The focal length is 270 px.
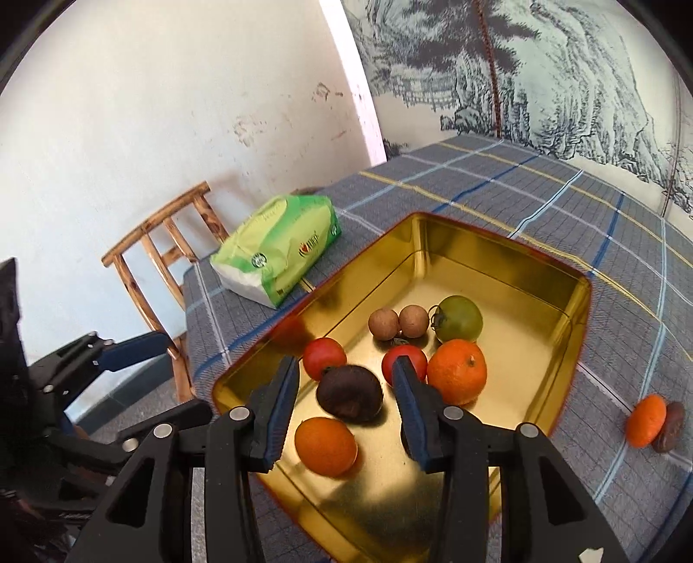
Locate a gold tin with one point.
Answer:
[576,346]

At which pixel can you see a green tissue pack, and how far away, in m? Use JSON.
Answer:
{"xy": [282, 251], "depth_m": 0.256}

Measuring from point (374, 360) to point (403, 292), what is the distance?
73 millimetres

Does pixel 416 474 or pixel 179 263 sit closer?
pixel 416 474

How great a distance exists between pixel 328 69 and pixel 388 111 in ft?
0.939

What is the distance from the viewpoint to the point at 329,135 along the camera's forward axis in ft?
2.925

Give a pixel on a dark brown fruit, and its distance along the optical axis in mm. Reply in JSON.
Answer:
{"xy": [350, 392], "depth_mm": 156}

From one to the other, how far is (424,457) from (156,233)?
3.045 feet

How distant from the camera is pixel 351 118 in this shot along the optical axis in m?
0.889

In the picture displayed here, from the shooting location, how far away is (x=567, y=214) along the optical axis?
0.257 metres

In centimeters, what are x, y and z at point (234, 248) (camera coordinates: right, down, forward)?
(-11.5, -4.7, 26.0)

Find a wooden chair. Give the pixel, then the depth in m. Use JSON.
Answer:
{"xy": [155, 256], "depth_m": 0.636}

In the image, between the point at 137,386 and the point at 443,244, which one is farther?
the point at 137,386

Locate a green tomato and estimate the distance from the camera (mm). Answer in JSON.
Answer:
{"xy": [460, 318], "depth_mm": 169}

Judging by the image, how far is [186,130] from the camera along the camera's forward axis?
0.622 meters

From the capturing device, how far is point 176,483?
49 mm

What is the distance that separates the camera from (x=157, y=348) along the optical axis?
0.152 metres

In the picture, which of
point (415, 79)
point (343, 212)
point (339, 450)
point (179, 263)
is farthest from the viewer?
point (179, 263)

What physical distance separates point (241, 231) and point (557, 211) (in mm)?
407

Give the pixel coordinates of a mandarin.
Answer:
(645, 420)

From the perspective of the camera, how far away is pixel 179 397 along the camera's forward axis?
22.75 inches

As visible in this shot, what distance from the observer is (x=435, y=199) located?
0.340 m

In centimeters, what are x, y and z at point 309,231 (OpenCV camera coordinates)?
(-3.8, -6.5, 27.2)
